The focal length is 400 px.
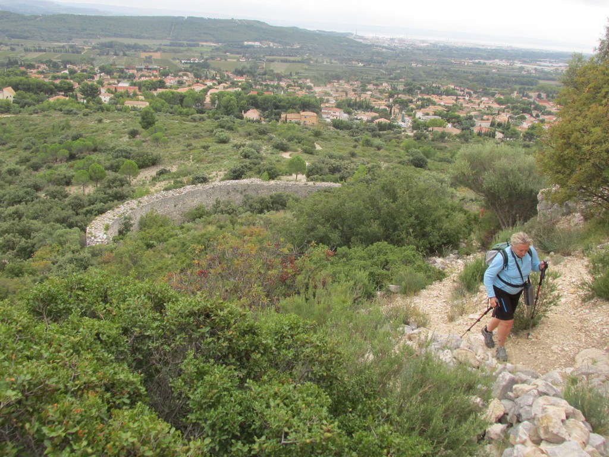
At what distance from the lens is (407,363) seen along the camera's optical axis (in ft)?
10.5

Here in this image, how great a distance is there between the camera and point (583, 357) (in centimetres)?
382

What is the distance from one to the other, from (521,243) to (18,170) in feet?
79.7

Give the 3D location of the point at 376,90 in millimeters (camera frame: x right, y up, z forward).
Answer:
(14327, 27524, 79625)

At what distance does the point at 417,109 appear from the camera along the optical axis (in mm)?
65625

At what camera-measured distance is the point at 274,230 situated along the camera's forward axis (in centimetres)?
1068

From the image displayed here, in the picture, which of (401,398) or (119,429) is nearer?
(119,429)

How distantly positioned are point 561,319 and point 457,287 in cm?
161

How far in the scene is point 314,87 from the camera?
77125mm

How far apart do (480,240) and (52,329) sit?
8427 millimetres

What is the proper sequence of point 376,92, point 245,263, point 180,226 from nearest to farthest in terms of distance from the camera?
point 245,263, point 180,226, point 376,92

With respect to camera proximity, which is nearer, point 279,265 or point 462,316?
point 462,316

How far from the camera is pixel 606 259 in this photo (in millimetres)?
5137

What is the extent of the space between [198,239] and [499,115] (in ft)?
196

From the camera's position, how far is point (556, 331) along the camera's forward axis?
441cm

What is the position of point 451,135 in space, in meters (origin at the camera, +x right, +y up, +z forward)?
(16.49, 10.36, 44.62)

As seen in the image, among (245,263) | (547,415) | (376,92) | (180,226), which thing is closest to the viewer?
(547,415)

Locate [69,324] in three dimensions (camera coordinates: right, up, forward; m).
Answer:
(-1.77, -0.72, 2.99)

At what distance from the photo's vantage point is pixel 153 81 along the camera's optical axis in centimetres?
5972

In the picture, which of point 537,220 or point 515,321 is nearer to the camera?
point 515,321

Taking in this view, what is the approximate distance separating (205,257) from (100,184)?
14758 millimetres

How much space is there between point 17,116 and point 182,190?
24.5 m

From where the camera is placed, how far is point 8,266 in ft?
36.2
